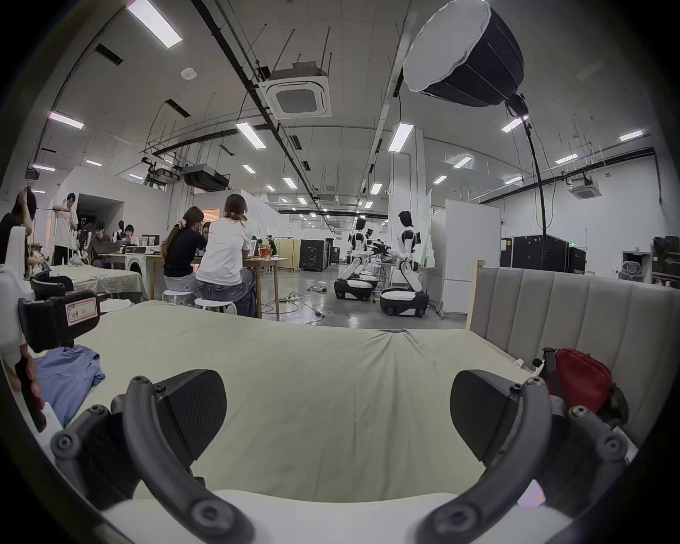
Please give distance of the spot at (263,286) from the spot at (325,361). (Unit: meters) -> roughly 4.11 m
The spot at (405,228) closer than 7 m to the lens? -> yes
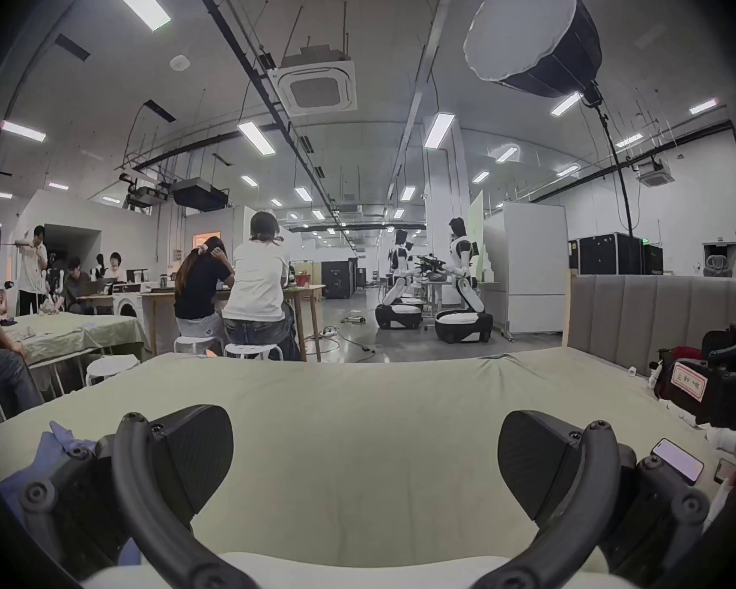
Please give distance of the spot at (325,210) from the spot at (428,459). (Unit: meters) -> roughly 8.47 m
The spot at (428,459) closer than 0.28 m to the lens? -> no
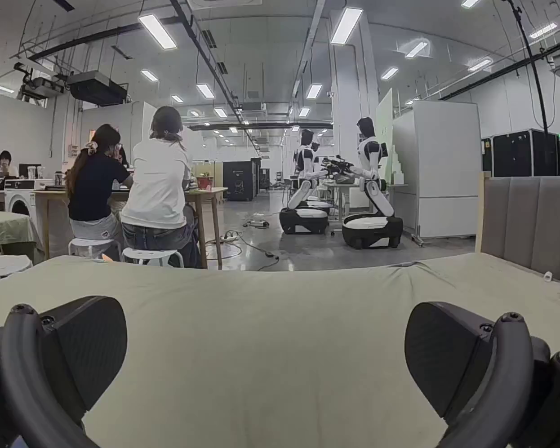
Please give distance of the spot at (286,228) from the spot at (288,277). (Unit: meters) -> roughly 2.76 m
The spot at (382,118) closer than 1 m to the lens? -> no
